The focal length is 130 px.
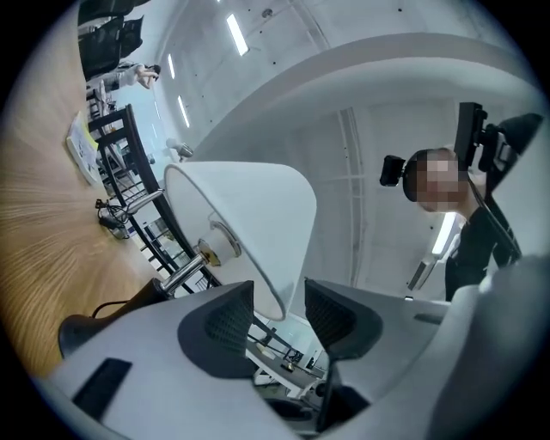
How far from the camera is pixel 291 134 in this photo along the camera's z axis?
2.43m

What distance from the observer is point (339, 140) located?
195.5 cm

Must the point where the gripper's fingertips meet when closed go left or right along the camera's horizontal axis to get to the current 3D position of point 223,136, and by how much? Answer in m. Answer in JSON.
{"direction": "left", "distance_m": 0.810}

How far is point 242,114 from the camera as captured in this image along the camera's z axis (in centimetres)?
130.2

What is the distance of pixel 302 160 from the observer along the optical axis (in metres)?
2.66

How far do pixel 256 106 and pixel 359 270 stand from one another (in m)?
4.01

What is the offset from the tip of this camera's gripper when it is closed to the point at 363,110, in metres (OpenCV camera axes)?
(1.320, -1.715, 1.293)

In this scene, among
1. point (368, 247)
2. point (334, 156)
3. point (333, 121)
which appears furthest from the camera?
point (368, 247)

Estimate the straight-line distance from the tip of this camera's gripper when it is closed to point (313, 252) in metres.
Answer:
4.18

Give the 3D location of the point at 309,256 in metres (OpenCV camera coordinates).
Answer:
(1.115, 1.253, 4.204)

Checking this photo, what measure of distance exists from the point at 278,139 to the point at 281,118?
1.18 meters

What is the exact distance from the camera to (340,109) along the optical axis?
154.0cm

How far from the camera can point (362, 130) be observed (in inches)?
62.24

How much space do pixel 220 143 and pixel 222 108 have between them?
2428 millimetres

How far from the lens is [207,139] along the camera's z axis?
1.94 meters

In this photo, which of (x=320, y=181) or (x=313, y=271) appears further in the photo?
(x=313, y=271)

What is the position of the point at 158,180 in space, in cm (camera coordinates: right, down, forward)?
(-417.7, -139.6, 356.4)

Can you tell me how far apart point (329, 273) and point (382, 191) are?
10.222ft

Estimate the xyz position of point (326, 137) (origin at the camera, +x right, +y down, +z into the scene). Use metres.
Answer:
(0.910, -1.517, 2.074)

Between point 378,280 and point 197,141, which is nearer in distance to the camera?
point 378,280

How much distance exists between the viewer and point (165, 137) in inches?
135.90

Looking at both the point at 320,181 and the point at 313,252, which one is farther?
the point at 313,252

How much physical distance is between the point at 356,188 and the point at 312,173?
0.97 meters

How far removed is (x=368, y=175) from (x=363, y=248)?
1679mm

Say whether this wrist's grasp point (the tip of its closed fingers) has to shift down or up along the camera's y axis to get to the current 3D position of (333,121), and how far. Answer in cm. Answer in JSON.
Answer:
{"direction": "up", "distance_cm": 174.3}

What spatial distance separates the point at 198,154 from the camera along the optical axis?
2.34 m

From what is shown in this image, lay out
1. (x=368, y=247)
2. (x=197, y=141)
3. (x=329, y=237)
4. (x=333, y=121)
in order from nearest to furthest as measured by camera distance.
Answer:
(x=333, y=121) < (x=368, y=247) < (x=329, y=237) < (x=197, y=141)
